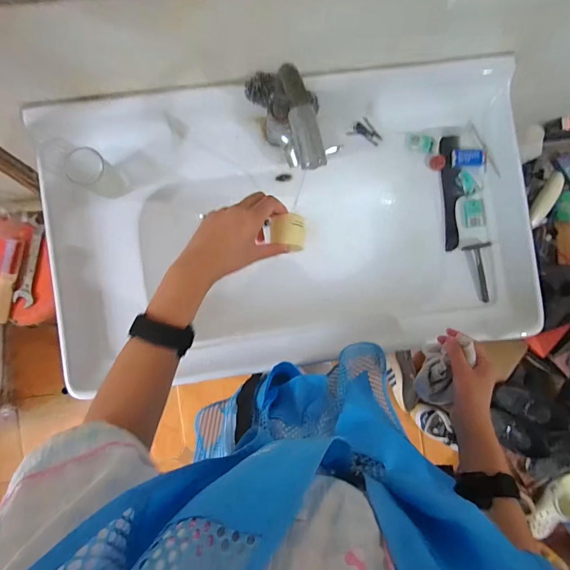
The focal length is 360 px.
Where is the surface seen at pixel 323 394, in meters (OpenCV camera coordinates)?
(0.053, 0.150, 0.487)

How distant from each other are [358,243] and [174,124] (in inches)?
15.53

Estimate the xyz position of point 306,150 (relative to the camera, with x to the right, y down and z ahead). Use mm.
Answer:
(24, -149, 395)

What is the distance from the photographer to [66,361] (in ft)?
1.874

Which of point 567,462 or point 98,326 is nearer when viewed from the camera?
point 98,326

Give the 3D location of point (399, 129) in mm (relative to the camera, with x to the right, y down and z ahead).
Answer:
(203, -274, 632)

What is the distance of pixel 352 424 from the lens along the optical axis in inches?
17.60

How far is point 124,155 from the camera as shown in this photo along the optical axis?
1.970 ft

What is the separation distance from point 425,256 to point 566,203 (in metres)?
0.552

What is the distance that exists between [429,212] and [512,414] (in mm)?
868

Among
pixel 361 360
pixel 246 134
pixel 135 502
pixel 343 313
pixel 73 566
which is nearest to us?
pixel 73 566

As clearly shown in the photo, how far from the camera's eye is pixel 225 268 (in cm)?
40.2

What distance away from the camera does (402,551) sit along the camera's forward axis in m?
0.223

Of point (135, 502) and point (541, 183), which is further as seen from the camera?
point (541, 183)

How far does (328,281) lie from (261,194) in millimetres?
316

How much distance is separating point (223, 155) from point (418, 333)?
0.467m

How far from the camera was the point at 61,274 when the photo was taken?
1.882 ft

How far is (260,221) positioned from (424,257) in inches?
14.54

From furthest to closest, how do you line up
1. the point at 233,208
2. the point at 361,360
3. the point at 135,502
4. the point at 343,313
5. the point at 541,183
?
the point at 541,183 > the point at 343,313 > the point at 361,360 > the point at 233,208 > the point at 135,502

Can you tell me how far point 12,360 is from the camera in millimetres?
1287

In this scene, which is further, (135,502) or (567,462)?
(567,462)

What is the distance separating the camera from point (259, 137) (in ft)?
2.078

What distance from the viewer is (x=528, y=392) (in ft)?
3.916
